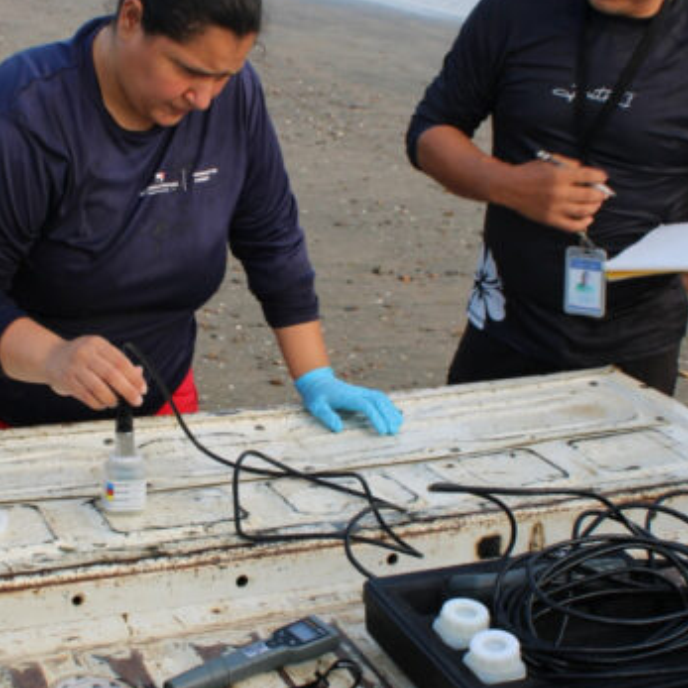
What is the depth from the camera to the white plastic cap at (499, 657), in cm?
167.3
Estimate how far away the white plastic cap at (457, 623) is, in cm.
174.6
